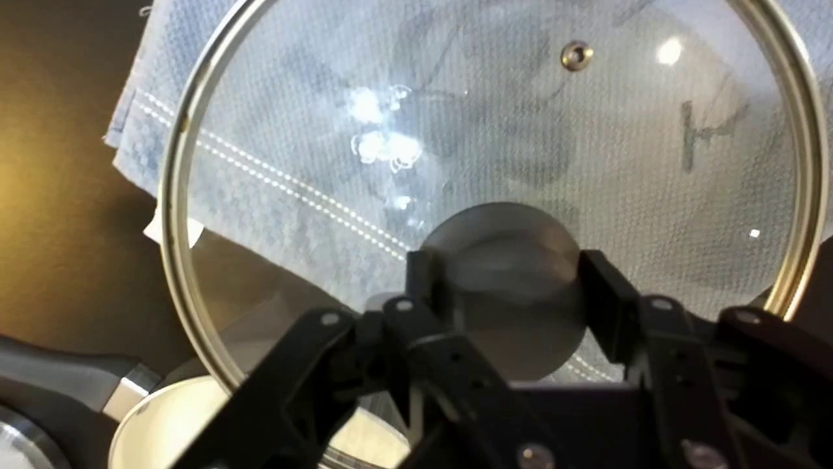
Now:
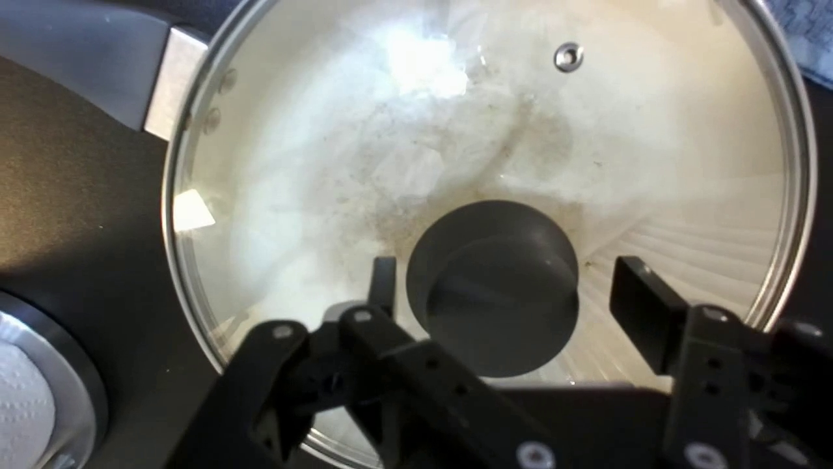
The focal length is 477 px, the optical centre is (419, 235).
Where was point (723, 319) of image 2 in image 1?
on the gripper
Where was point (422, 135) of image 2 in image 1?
hidden
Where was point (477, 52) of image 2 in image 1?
hidden
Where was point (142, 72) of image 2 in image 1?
[109, 381]
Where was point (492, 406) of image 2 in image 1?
on the gripper
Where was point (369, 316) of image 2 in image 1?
on the gripper
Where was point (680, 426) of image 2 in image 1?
on the gripper
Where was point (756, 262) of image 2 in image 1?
out of view
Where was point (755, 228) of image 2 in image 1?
out of view
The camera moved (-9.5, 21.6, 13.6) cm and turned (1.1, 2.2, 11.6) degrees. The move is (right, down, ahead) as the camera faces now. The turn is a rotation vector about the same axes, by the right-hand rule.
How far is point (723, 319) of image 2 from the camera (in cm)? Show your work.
In image 1: it moves with the camera, so can't triangulate
Depth ≈ 11.8 cm
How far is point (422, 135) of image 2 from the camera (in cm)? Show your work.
In image 1: hidden, so can't triangulate
Depth ≈ 20.5 cm
